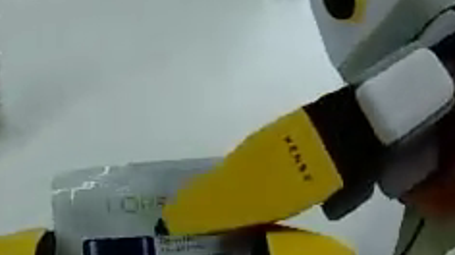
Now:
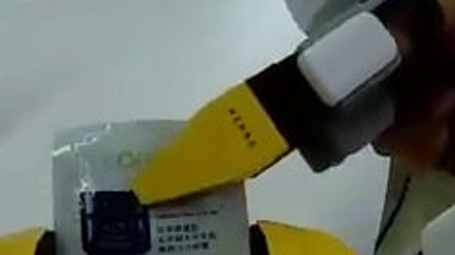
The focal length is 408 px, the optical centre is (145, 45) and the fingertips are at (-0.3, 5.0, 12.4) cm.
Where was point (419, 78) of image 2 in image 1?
out of view
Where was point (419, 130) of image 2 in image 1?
[448, 174]
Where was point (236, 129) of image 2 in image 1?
[292, 159]
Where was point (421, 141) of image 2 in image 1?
[450, 192]
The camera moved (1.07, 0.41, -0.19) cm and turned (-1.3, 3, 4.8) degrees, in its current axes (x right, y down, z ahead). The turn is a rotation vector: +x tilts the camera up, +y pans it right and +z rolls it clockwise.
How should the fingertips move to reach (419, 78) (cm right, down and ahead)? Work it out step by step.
Same point in image 1: out of view, so can't triangulate
Estimated depth: about 13.3 cm
Right of the camera: about 10.7 cm
Down from the camera: about 1.3 cm
Offset = (right, down, depth) - fingertips = (10.7, 1.3, 13.3) - (-0.3, 5.0, 12.4) = (11.0, -3.7, 0.9) cm
Is that point where the fingertips would close? no
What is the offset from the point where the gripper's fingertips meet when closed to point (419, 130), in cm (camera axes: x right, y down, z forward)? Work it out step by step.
Same point in image 1: (448, 174)
Lens distortion: too large to triangulate
Estimated depth: about 13.4 cm
Right of the camera: about 11.0 cm
Down from the camera: about 3.4 cm
Offset = (right, down, depth) - fingertips = (11.0, 3.4, 13.4) - (-0.3, 5.0, 12.4) = (11.3, -1.6, 1.0) cm
Is that point where the fingertips would close? no
